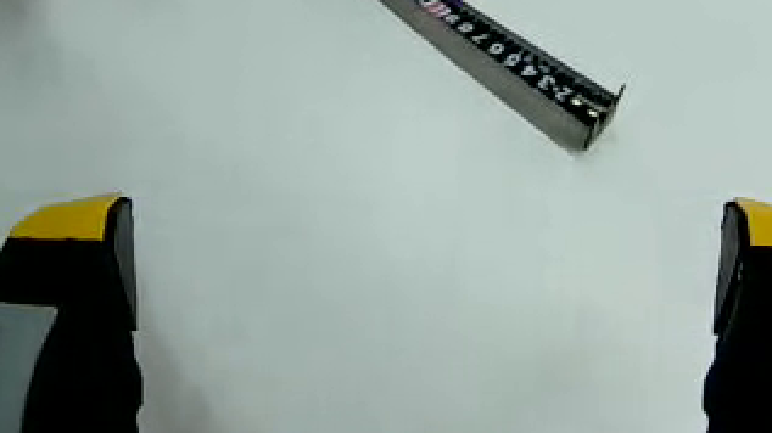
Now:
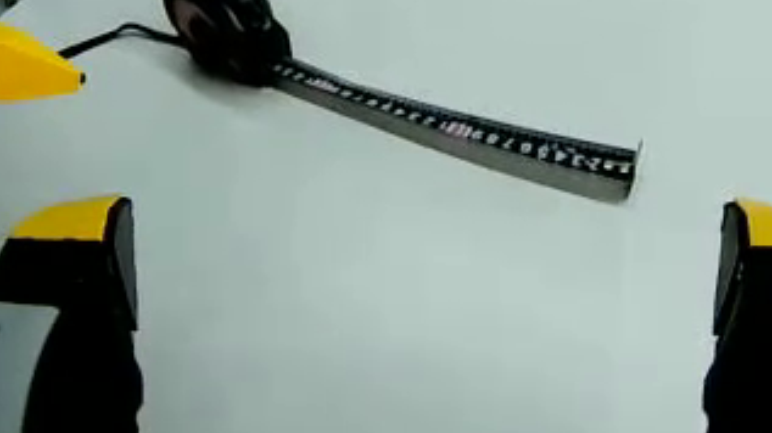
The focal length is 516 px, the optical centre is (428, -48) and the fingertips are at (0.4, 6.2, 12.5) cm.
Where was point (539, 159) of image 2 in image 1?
[505, 66]
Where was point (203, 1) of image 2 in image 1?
out of view
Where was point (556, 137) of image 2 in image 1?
[533, 49]
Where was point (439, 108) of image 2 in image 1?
out of view
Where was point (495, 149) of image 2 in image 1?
[464, 41]
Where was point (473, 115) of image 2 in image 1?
out of view
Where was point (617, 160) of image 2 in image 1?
[589, 99]
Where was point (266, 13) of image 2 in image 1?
out of view
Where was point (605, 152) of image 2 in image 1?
[580, 84]
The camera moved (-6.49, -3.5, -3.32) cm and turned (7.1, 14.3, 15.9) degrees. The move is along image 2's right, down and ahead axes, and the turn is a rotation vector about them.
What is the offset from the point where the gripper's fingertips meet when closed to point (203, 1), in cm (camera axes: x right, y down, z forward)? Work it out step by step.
In image 1: out of view, so can't triangulate
Estimated depth ≈ 31.4 cm
Right of the camera ≈ -14.7 cm
Down from the camera ≈ 3.2 cm
Offset = (right, down, depth) - fingertips = (-14.7, 3.2, 31.4) - (0.4, 6.2, 12.5) = (-15.1, -3.0, 18.9) cm
Between the fingers? no
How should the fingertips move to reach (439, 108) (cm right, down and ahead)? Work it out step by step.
In image 1: out of view, so can't triangulate
Estimated depth ≈ 30.2 cm
Right of the camera ≈ 0.7 cm
Down from the camera ≈ 9.4 cm
Offset = (right, down, depth) - fingertips = (0.7, 9.4, 30.2) - (0.4, 6.2, 12.5) = (0.3, 3.2, 17.7) cm
Between the fingers? no
